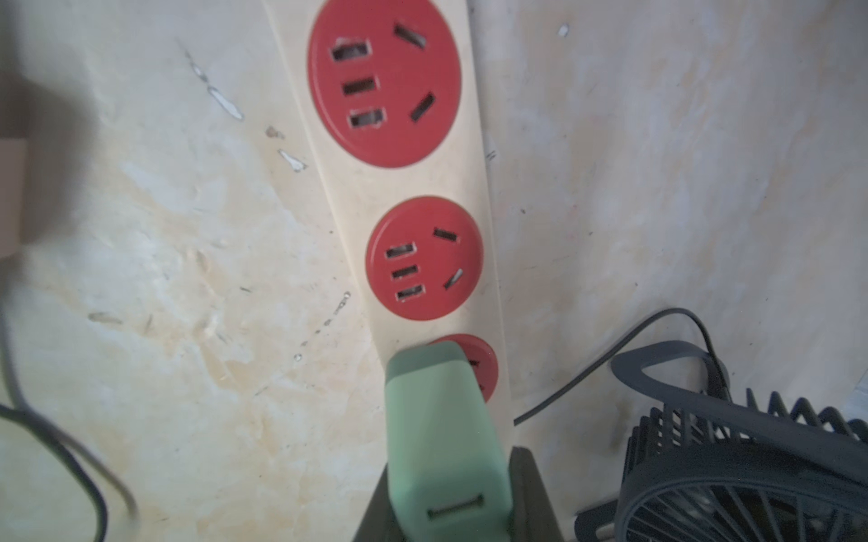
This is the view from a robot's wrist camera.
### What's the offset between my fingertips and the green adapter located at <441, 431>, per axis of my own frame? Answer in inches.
right: 0.1 in; up: 1.1 in; back: 0.5 in

